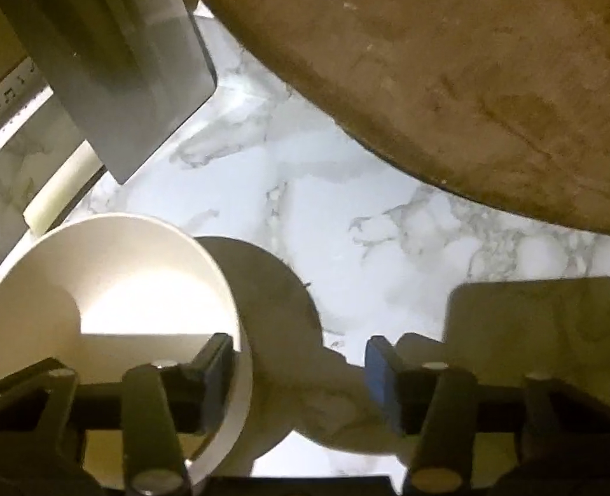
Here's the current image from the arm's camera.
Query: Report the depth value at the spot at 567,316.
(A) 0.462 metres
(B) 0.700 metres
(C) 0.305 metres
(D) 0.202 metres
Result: D
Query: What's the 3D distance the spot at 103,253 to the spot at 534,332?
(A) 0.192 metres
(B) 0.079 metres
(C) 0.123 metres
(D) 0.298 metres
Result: A
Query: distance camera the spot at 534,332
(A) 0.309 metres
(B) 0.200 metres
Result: B
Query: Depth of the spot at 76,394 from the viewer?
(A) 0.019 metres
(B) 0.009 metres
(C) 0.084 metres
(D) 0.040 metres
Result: C
